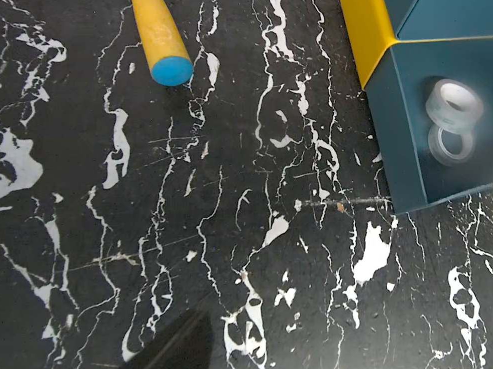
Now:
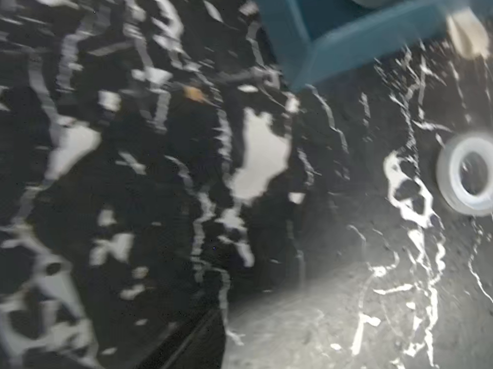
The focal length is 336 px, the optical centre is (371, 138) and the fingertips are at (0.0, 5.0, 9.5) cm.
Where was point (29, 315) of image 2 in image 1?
[238, 328]
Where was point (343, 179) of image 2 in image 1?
[420, 280]
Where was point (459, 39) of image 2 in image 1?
out of view
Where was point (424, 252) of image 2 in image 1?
[471, 348]
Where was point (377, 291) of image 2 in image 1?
out of view
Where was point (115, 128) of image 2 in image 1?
[298, 222]
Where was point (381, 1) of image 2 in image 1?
[456, 164]
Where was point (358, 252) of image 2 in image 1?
[426, 336]
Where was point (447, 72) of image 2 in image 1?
out of view
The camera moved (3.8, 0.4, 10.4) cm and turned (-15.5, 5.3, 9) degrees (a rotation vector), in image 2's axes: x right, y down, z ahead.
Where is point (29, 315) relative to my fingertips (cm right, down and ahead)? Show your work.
Same point in image 1: (238, 328)
Lens distortion: small
Without the rotation = (238, 328) rotated by (15.5, -5.3, -9) degrees = (241, 245)
Parallax in x = 241 - 29 = 212 px
Pixels from centre = 241 - 371 = -130 px
Depth = (focal length * move right - pixels from centre * move ahead) / parallax = (336 * 3.8 - (-130) * 10.4) / 212 = (1276.8 - (-1352)) / 212 = 2628.8 / 212 = 12.4 cm
Right of the camera: about -12.6 cm
Down from the camera: about 6.1 cm
Offset = (right, down, depth) - fingertips = (-12.6, 6.1, 12.4) - (0.0, 5.0, 9.5) = (-12.6, 1.1, 2.9) cm
Between the fingers? no
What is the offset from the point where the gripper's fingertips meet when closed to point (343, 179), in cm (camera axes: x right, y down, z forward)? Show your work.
Same point in image 1: (420, 280)
Lens distortion: small
Without the rotation = (420, 280) rotated by (15.5, -5.3, -9) degrees = (399, 175)
Parallax in x = 399 - 343 = 56 px
Pixels from centre = 399 - 371 = 28 px
Depth = (focal length * move right - pixels from centre * move ahead) / parallax = (336 * 3.8 - 28 * 10.4) / 56 = (1276.8 - 291.2) / 56 = 985.6 / 56 = 17.6 cm
Right of the camera: about -1.5 cm
Down from the camera: about 2.0 cm
Offset = (right, down, depth) - fingertips = (-1.5, 2.0, 17.6) - (0.0, 5.0, 9.5) = (-1.5, -3.0, 8.1) cm
Between the fingers? no
